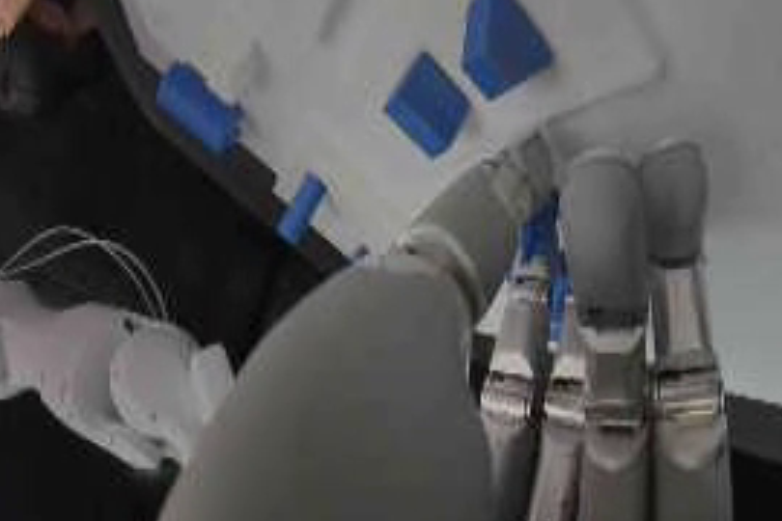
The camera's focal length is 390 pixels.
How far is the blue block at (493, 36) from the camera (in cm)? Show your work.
Real size ≈ 2.0 cm
Edge pixels: (471, 3), (522, 80)
Size in the image = √((522 − 471)² + (80 − 3)²) = 92 px
Depth = focal length × real size ÷ size in the image = 390 × 2.0 ÷ 92 = 8.5 cm
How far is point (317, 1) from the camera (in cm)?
11.8
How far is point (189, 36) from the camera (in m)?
0.173
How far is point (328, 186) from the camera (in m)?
0.255
